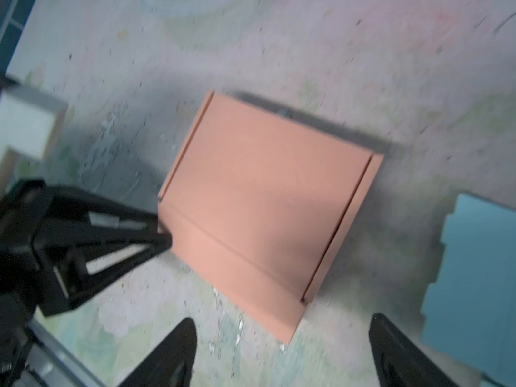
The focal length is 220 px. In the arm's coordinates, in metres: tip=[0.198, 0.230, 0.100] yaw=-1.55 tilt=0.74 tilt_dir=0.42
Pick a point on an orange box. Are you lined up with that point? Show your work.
Orange box: at (263, 192)
Where the gripper would land if it went straight down: (303, 302)
Gap right in the image ≈ -0.026 m
Gap up in the image ≈ 0.069 m
Image right, in the arm's axes = (cos(yaw), sin(yaw)) = (cos(-1.55), sin(-1.55)) = (0.021, -1.000)
Image up, in the arm's axes = (-sin(yaw), cos(yaw)) = (1.000, 0.021)
Move = gap right * image right + gap up * image up = -0.026 * (0.021, -1.000) + 0.069 * (1.000, 0.021) = (0.068, 0.027) m
New position = tip + move = (0.198, 0.230) + (0.068, 0.027) = (0.266, 0.257) m
Length of the move = sqrt(0.068^2 + 0.027^2) = 0.073 m
Lined up (within 0.02 m)? 0.073 >= 0.02, so no
